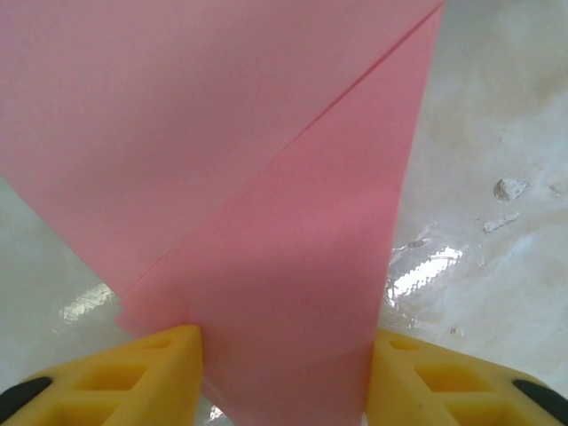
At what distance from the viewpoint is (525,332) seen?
0.338ft

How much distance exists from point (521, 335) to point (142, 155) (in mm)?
121

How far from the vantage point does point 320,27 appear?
9.1 centimetres

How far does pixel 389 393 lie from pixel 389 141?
6.1 centimetres

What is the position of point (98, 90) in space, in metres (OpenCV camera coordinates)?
(-0.047, -0.032, 0.090)

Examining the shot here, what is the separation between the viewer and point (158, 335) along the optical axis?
0.08m

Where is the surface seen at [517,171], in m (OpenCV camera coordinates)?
(0.069, -0.013, 0.099)

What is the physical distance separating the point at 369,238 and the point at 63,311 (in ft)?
0.28

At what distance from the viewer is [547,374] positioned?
0.10m

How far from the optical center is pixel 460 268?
0.329ft

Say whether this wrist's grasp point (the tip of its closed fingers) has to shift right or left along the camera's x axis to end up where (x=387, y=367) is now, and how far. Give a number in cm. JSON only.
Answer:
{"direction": "right", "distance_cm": 2.2}

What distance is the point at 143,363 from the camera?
70 mm

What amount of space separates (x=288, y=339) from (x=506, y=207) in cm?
7.3

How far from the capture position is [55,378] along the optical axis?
0.208 ft

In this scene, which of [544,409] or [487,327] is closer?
[544,409]

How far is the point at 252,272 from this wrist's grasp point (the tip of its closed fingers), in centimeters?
2.1

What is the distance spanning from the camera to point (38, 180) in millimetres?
91

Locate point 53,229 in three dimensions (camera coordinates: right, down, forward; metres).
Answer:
(-0.060, 0.004, 0.092)

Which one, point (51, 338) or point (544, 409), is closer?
point (544, 409)

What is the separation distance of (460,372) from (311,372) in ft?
0.14

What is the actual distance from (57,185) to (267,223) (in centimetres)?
5.7

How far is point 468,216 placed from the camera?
99 mm

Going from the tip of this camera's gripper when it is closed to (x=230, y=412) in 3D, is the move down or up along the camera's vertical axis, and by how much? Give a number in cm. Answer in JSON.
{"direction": "down", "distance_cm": 2.2}

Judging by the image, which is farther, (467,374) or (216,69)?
(216,69)

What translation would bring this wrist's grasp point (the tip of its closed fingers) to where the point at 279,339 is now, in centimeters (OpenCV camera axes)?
(-0.1, 0.0, 0.3)
